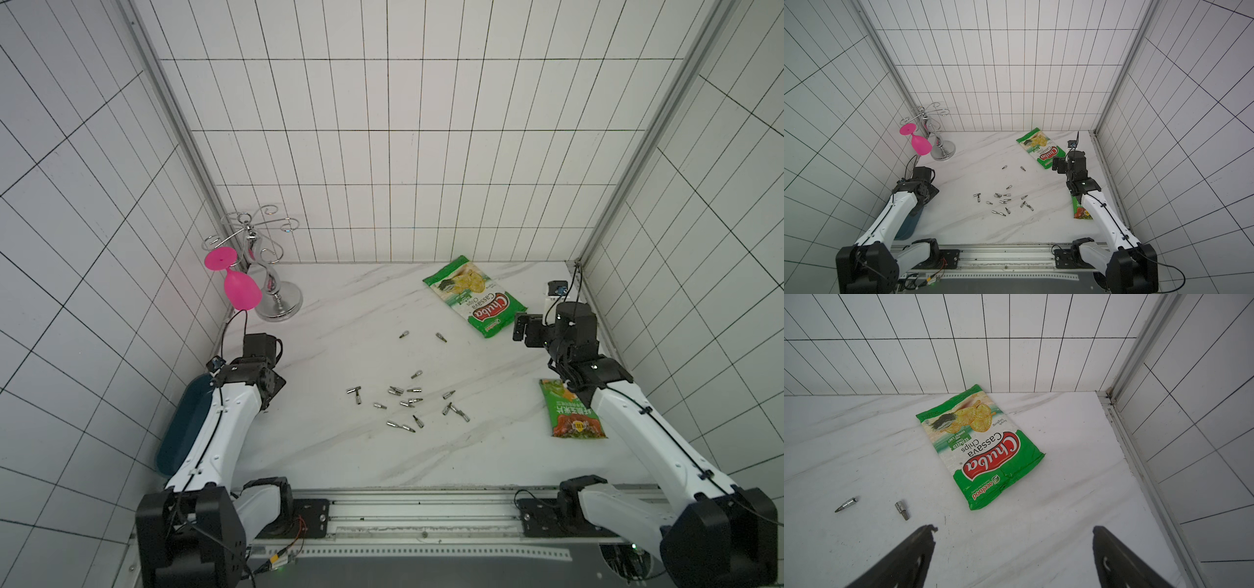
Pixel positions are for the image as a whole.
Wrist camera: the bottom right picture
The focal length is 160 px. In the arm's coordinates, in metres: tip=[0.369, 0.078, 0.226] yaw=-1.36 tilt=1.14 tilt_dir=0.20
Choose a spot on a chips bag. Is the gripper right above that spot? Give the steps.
Chips bag: at (979, 446)
Going straight down, the gripper lands at: (1013, 565)
Gap right in the picture ≈ -0.077 m
Gap up in the picture ≈ 0.201 m
Picture right, in the arm's axes = (cos(yaw), sin(yaw)) = (cos(-1.36), sin(-1.36)) = (0.209, -0.978)
Picture up, in the arm's axes = (-sin(yaw), cos(yaw)) = (0.978, 0.209)
Move = gap right * picture right + gap up * picture up = -0.077 * (0.209, -0.978) + 0.201 * (0.978, 0.209) = (0.180, 0.117) m
New position = tip + move = (0.369, 0.078) + (0.180, 0.117) = (0.549, 0.195) m
Length of the move = sqrt(0.180^2 + 0.117^2) = 0.215 m
Lined up (within 0.02 m)? 0.215 >= 0.02, so no
